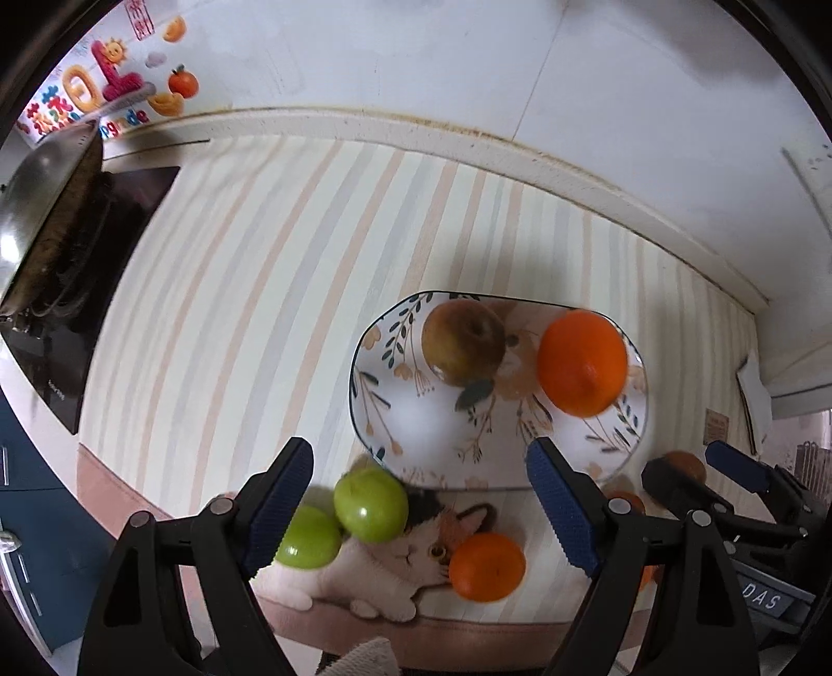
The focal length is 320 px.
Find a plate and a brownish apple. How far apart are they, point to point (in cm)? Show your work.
Plate: at (411, 432), depth ≈ 25.3 cm
Brownish apple: at (463, 343), depth ≈ 21.4 cm
Difference in the image plane ≈ 7.9 cm
Depth difference = 25.3 - 21.4 = 3.9 cm
Distance = sqrt(difference in the image plane^2 + depth difference^2) = sqrt(7.9^2 + 3.9^2) = 8.8 cm
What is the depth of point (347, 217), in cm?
30.4
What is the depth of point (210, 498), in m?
0.233
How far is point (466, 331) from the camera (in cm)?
21.5
